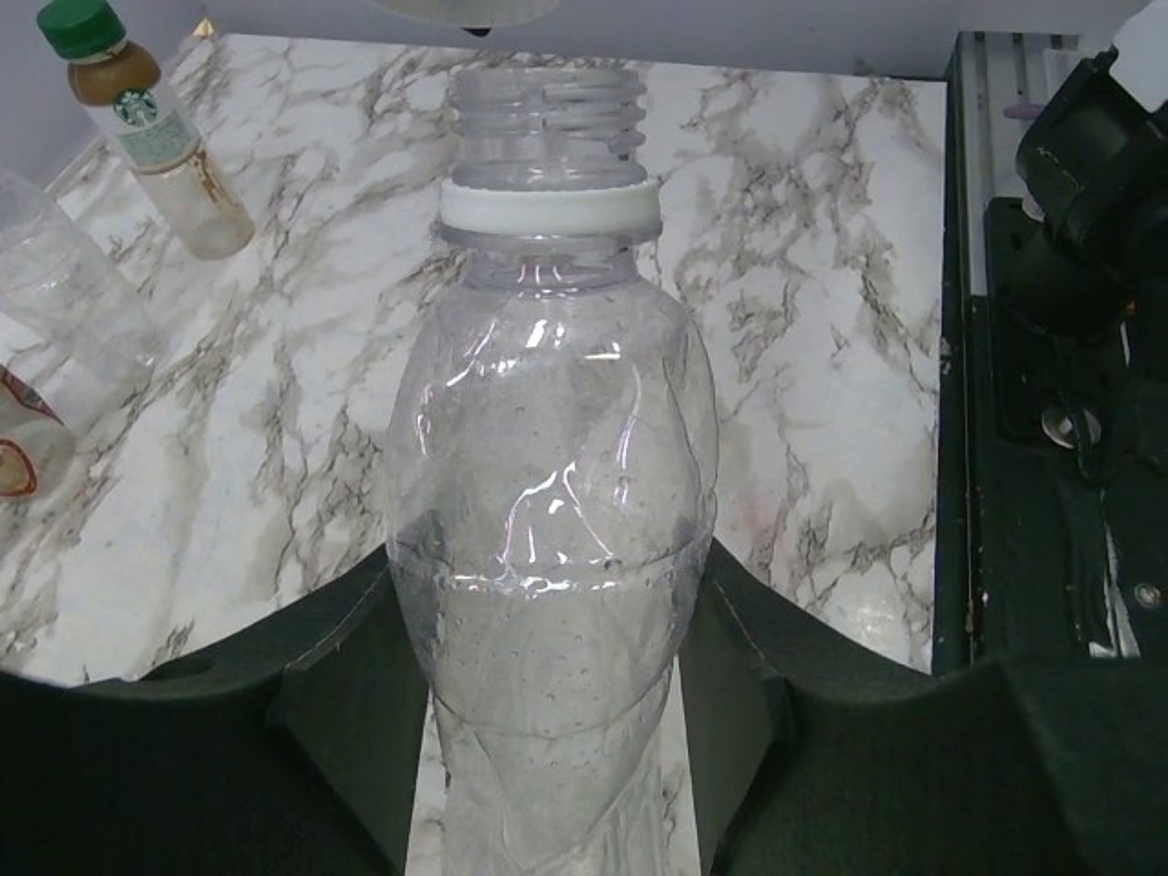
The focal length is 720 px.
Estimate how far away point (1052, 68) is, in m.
0.576
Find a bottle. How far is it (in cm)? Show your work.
Location: (119, 86)
Opposite edges: (113, 148), (180, 100)
Span in the image = √((180 - 113)² + (148 - 100)²) = 82 px
Actual span ≈ 5.2 cm
Distance = focal length × actual span / span in the image = 720 × 5.2 / 82 = 45.7 cm
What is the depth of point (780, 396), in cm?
43.2
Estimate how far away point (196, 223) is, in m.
0.514
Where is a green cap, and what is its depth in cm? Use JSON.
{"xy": [83, 28], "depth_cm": 40.6}
